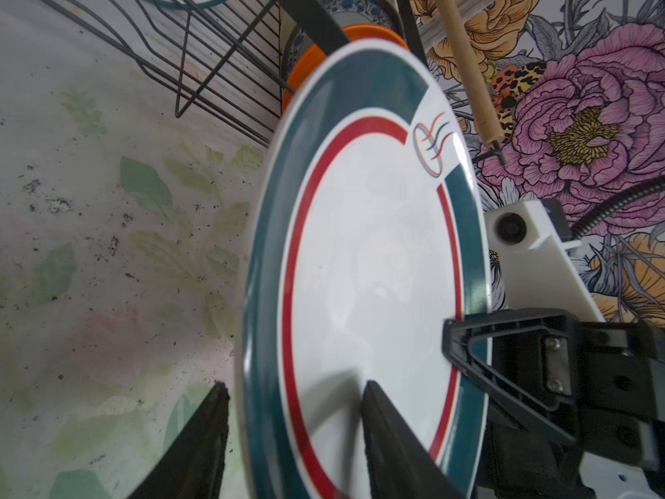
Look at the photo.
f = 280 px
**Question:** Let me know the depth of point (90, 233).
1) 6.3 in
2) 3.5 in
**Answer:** 1

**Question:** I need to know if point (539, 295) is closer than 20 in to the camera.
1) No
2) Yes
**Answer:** 2

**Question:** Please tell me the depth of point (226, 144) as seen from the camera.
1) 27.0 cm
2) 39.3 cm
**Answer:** 1

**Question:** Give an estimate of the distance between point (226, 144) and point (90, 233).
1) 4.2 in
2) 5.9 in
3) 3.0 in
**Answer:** 2

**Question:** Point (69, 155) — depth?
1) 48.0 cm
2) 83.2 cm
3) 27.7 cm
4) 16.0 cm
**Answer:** 4

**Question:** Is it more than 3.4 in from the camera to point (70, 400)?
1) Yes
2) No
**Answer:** 1

